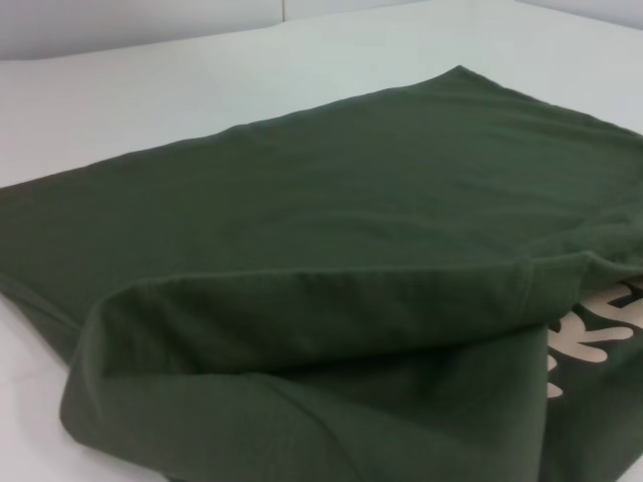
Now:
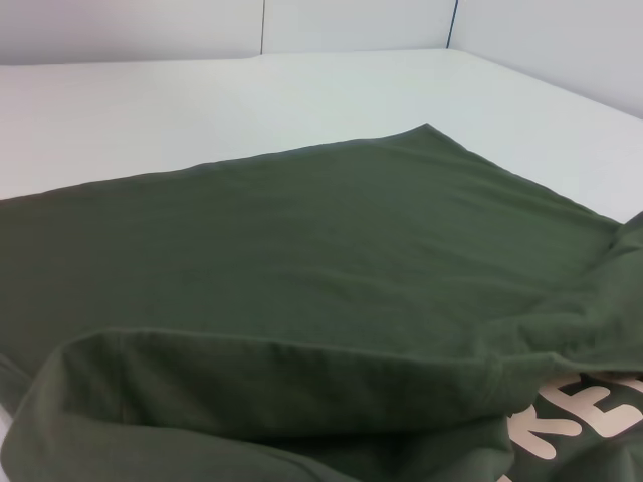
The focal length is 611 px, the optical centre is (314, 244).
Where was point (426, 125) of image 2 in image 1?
[459, 67]
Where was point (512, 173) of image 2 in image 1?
[551, 104]
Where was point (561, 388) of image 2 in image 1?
[610, 302]
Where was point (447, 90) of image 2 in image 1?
[477, 34]
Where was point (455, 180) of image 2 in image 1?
[491, 117]
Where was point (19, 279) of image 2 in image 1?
[68, 245]
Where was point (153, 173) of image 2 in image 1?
[186, 140]
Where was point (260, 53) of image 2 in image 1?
[282, 21]
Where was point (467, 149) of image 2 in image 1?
[503, 86]
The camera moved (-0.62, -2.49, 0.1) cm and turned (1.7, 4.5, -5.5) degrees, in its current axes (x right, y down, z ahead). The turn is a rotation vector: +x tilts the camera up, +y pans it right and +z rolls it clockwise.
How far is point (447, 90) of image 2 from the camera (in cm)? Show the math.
In image 1: (477, 34)
Lens distortion: small
With the camera's turn undone = (477, 34) rotated by (-1.7, -4.5, 5.5) degrees = (443, 72)
Shift in y = 72 - 90 = -18 px
Pixels from centre = 72 - 244 = -172 px
Depth = (focal length * move down - pixels from centre * move ahead) / shift = (611 * (-2.49) - (-172) * 0.1) / (-18) = (-1521.39 - (-17.2)) / (-18) = -1504.19 / (-18) = 83.6 cm
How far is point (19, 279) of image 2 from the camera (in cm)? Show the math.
In image 1: (68, 245)
Lens distortion: small
With the camera's turn undone = (68, 245) rotated by (-1.7, -4.5, 5.5) degrees = (11, 237)
Shift in y = 237 - 279 = -42 px
Pixels from centre = 237 - 244 = -7 px
Depth = (focal length * move down - pixels from centre * move ahead) / shift = (611 * (-2.49) - (-7) * 0.1) / (-42) = (-1521.39 - (-0.7)) / (-42) = -1520.69 / (-42) = 36.2 cm
